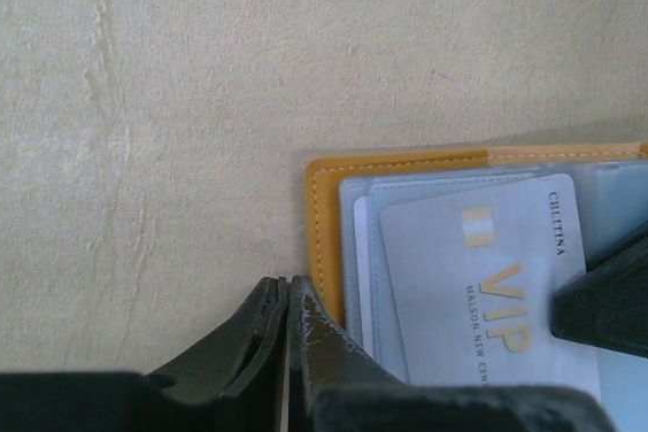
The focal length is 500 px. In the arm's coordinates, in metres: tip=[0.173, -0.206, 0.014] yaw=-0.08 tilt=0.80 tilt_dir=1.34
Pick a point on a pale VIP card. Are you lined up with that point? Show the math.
Pale VIP card: pixel (476, 282)
Where the gripper would land if lowered straight down: (286, 284)
Error right in the picture ≈ 0.052 m
Error up in the picture ≈ 0.003 m
Picture right, in the arm's axes = (cos(yaw), sin(yaw)) = (cos(-0.08), sin(-0.08)) = (0.997, -0.080)
Picture up, in the arm's axes = (-sin(yaw), cos(yaw)) = (0.080, 0.997)
Move = error right × picture right + error up × picture up = 0.052 × (0.997, -0.080) + 0.003 × (0.080, 0.997) = (0.052, -0.001) m
New position = tip + move = (0.173, -0.206) + (0.052, -0.001) = (0.225, -0.207) m
Distance to move = √(0.052² + (-0.001)²) = 0.052 m
Lined up (within 0.02 m)? 0.052 ≥ 0.02, so no
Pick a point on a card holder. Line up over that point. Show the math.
Card holder: pixel (326, 225)
Where the gripper would land if lowered straight down: (286, 284)
Error right in the picture ≈ 0.012 m
Error up in the picture ≈ 0.018 m
Picture right, in the arm's axes = (cos(yaw), sin(yaw)) = (cos(-0.08), sin(-0.08)) = (0.997, -0.080)
Picture up, in the arm's axes = (-sin(yaw), cos(yaw)) = (0.080, 0.997)
Move = error right × picture right + error up × picture up = 0.012 × (0.997, -0.080) + 0.018 × (0.080, 0.997) = (0.013, 0.017) m
New position = tip + move = (0.173, -0.206) + (0.013, 0.017) = (0.186, -0.189) m
Distance to move = √(0.013² + 0.017²) = 0.021 m
Lined up before the move (within 0.02 m)? 0.021 ≥ 0.02, so no
